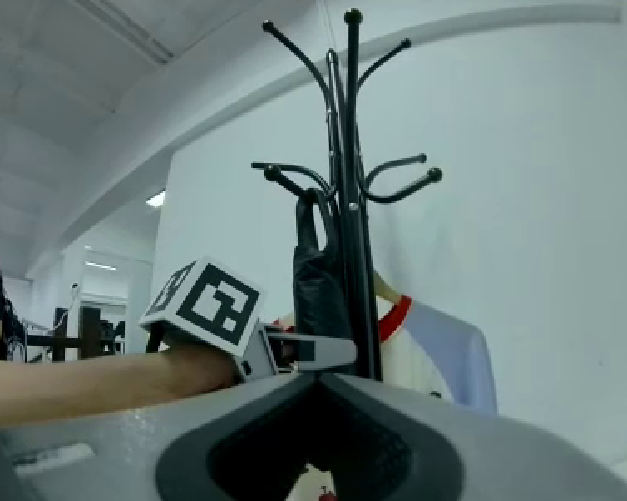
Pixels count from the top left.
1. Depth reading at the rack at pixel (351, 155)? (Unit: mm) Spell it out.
Three hundred sixty-five millimetres.
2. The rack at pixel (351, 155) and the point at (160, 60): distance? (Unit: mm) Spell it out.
Two thousand eight hundred one millimetres.
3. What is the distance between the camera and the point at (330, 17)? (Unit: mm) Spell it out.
One thousand seventeen millimetres.
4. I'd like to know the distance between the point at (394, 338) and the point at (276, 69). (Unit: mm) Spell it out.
One thousand two hundred forty-eight millimetres.
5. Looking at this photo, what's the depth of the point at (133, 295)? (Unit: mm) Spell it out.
Two thousand eight hundred thirty-four millimetres.
